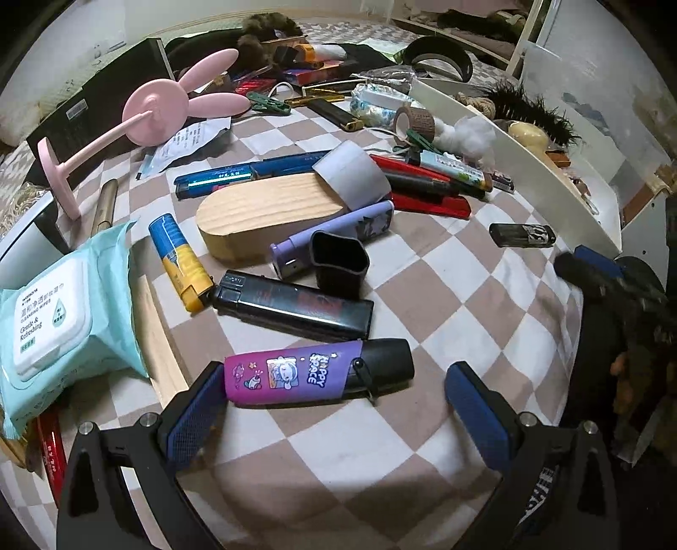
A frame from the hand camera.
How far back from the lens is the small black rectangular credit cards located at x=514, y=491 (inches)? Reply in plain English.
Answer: I don't see the small black rectangular credit cards anywhere in the frame.
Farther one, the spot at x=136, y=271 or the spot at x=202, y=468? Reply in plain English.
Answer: The spot at x=136, y=271 is more distant.
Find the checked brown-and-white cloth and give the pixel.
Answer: x=423, y=432
